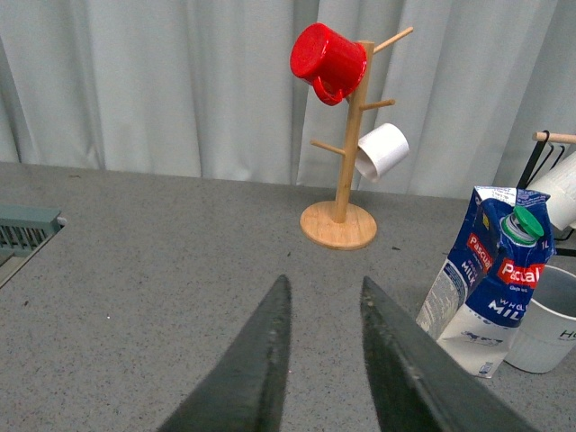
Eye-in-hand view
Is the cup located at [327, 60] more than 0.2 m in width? no
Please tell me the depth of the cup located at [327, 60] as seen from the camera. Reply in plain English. 0.413 m from the camera.
